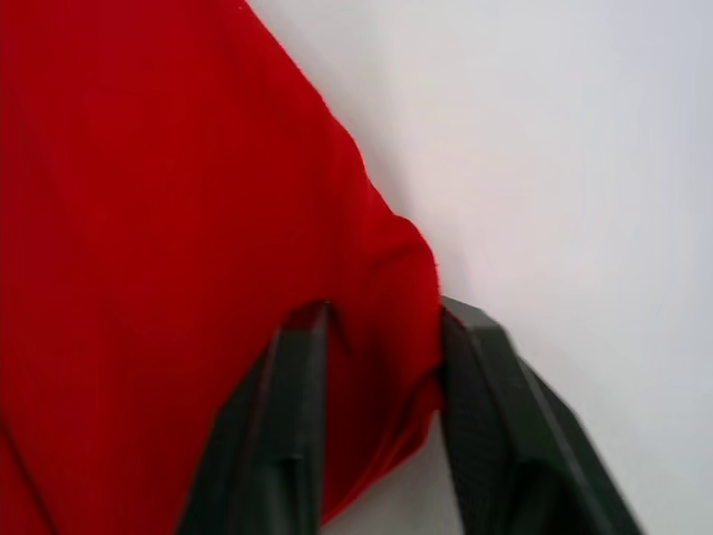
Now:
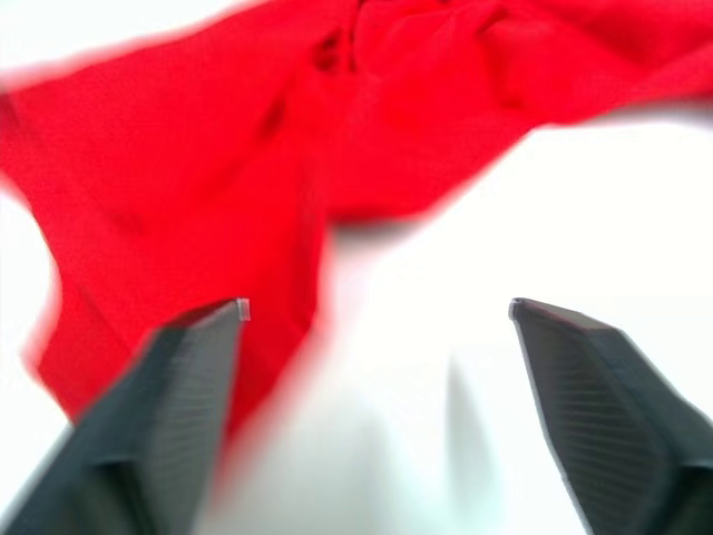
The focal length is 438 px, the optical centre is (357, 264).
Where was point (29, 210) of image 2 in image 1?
out of view
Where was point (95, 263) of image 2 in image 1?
out of view
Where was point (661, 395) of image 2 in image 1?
on the gripper
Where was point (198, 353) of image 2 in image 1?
on the gripper
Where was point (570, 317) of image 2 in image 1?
on the gripper
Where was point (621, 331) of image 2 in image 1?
on the gripper
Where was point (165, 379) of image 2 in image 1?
on the gripper
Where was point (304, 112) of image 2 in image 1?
out of view
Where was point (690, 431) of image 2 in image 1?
on the gripper
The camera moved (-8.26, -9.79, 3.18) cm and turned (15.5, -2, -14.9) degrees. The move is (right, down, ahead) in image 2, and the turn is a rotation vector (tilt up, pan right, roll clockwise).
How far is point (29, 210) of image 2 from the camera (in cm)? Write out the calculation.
Match in image 1: out of view, so can't triangulate
Estimated depth ≈ 15.4 cm
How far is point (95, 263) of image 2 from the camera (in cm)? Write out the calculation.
Match in image 1: out of view, so can't triangulate
Estimated depth ≈ 13.7 cm
